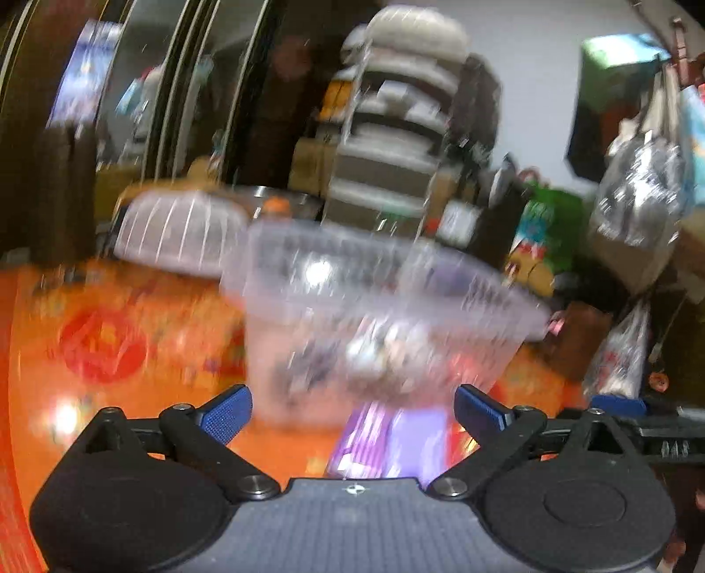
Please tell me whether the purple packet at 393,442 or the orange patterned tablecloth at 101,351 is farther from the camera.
orange patterned tablecloth
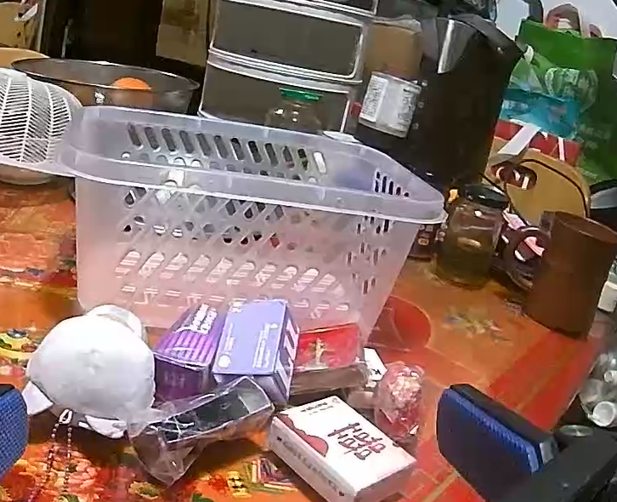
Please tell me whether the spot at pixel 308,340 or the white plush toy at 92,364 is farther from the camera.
spot at pixel 308,340
